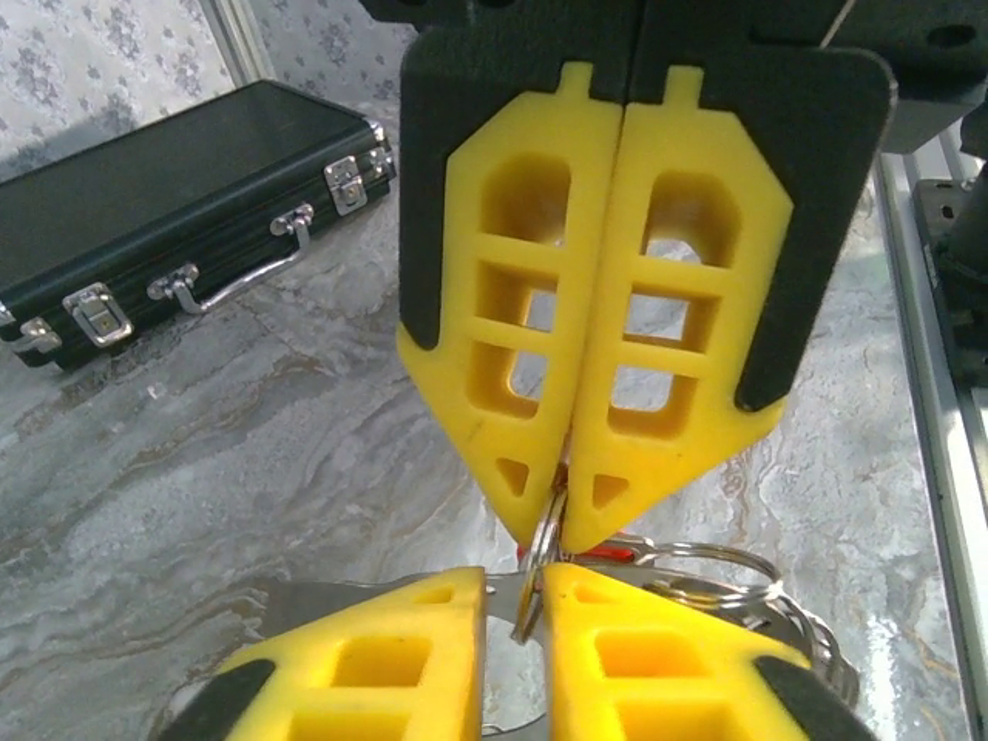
forward gap from the jaw tips along the approach axis to the black latched case located at (170,216): 0.339 m.
